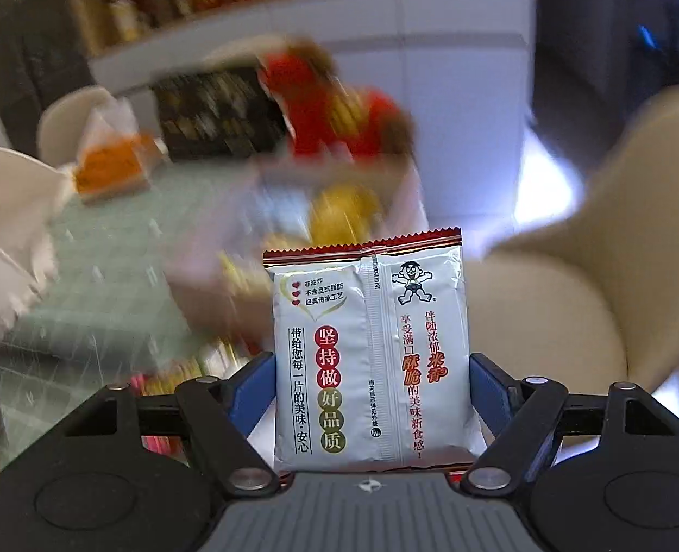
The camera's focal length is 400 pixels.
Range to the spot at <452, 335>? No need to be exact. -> 12 cm
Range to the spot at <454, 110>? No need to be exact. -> 128 cm
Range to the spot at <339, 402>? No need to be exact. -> 12 cm
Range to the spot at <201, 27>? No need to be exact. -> 117 cm
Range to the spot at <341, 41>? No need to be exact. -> 117 cm
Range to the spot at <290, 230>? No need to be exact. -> 42 cm
